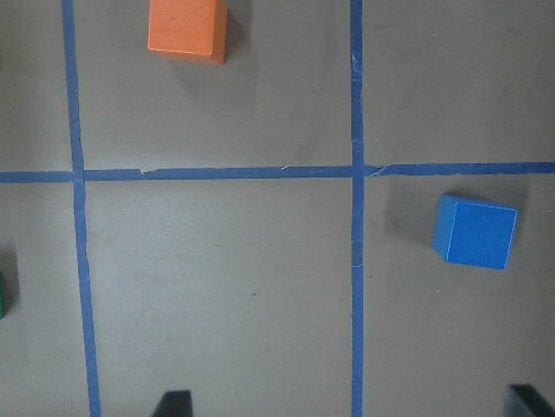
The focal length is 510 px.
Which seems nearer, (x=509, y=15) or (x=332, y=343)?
(x=509, y=15)

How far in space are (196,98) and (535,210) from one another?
0.31 metres

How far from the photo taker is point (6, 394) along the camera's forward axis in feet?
1.62

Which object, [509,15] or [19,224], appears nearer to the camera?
[509,15]

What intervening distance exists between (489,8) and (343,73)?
130mm

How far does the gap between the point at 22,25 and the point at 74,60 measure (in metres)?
0.05

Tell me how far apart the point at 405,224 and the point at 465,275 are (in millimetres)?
70

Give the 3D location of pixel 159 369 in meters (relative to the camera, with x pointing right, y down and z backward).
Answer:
(-0.109, 0.148, -0.478)

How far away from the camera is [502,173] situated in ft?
1.41

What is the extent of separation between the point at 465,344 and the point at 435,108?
0.21m

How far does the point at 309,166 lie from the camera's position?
0.44 metres

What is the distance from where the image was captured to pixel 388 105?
0.43 meters

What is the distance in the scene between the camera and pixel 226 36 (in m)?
0.43

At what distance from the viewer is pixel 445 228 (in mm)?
408

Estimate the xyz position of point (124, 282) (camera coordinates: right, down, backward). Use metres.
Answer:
(-0.137, 0.067, -0.470)

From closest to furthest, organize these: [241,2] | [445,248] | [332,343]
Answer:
1. [445,248]
2. [241,2]
3. [332,343]

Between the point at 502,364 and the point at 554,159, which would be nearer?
the point at 554,159

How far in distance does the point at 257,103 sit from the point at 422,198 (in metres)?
0.16

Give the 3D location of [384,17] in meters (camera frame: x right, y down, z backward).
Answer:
(0.088, -0.158, -0.420)

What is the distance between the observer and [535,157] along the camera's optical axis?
16.70 inches

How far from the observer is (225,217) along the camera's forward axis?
17.88 inches

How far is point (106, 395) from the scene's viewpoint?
0.49 meters

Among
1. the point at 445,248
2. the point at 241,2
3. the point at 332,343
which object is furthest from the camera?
the point at 332,343
